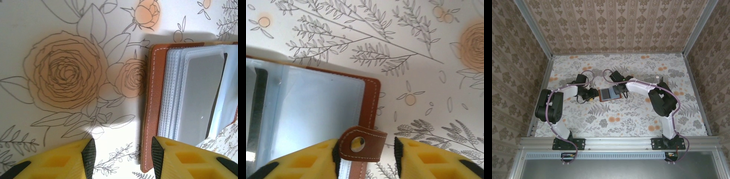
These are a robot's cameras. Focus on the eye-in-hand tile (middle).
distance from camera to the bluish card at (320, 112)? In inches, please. 4.2
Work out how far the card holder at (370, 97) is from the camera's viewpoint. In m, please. 0.112
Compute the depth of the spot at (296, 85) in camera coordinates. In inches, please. 4.1
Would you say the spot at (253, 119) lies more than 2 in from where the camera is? Yep.
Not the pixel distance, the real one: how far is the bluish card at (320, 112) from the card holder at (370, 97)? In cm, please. 3.9
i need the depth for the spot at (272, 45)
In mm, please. 114
